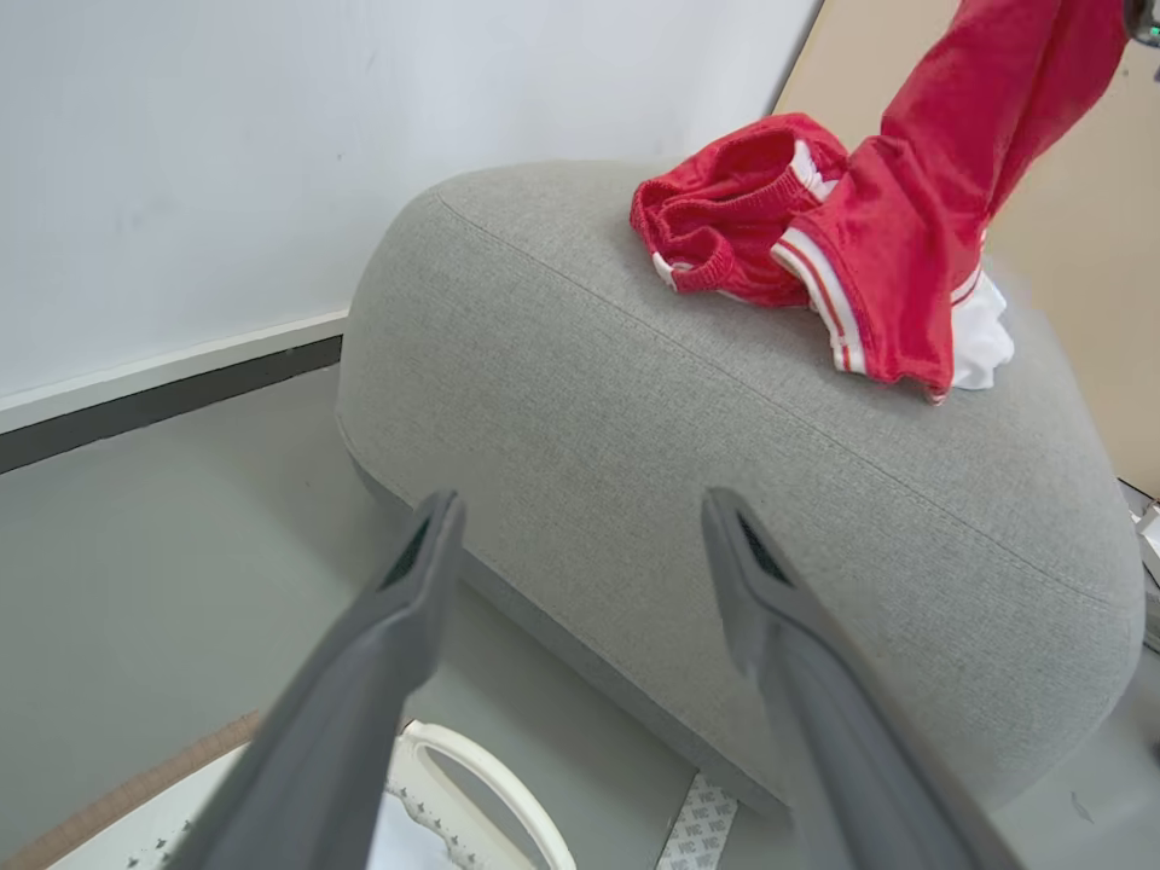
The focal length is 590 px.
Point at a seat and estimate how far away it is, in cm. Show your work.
Pixel: (641, 412)
Endpoints: (343, 340), (1143, 637)
Apparent size = sqrt((1143 - 343)^2 + (637 - 340)^2) = 853 px
True size: about 53.5 cm
Depth = focal length * true size / apparent size = 590 * 53.5 / 853 = 37.0 cm
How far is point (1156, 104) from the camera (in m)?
1.03
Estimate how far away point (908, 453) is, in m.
0.32
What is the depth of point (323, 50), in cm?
51.1
